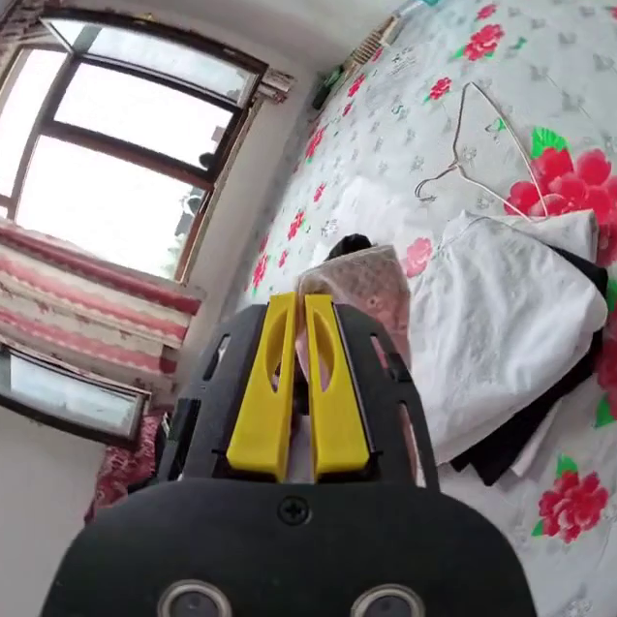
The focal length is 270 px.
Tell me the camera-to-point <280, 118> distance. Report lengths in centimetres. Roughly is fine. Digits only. 148
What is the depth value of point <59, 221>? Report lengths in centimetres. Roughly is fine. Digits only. 124
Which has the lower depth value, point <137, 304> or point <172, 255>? point <137, 304>
